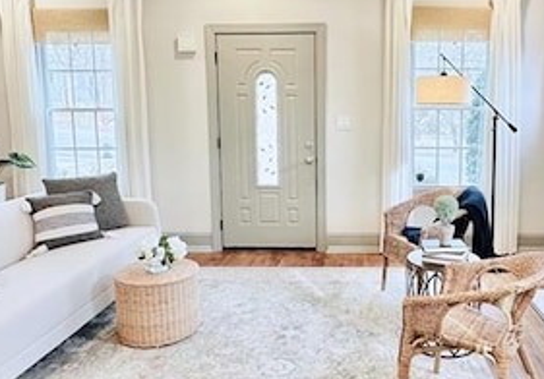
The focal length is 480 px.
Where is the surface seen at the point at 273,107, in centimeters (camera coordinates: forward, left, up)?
(450, -6, 79)

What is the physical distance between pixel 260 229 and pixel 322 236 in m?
0.61

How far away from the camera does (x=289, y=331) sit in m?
3.14

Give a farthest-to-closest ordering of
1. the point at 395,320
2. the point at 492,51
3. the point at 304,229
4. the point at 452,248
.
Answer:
1. the point at 304,229
2. the point at 492,51
3. the point at 395,320
4. the point at 452,248

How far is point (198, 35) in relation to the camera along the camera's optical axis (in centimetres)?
447

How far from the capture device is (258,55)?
4402mm

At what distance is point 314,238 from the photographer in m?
4.68

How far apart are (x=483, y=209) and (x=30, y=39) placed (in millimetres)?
4249

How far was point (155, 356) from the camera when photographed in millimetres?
2982

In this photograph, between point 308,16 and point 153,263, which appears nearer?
point 153,263

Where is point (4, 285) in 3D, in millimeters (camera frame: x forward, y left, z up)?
(2956, 1371, -479)

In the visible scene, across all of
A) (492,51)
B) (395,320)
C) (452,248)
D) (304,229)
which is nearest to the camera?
(452,248)

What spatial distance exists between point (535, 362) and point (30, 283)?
2.82 metres

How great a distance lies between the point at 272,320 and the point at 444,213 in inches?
53.0

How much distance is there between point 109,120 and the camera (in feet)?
16.0

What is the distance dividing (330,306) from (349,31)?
7.82 ft

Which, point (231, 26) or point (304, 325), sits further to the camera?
point (231, 26)

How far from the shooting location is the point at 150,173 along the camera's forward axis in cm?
479

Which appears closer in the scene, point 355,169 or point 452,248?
point 452,248

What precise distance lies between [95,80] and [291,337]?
10.4 feet

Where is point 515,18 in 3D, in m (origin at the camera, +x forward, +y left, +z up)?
(3.69, -2.13, 1.49)

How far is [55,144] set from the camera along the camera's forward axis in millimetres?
5046

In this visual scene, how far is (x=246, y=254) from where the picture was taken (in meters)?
4.75
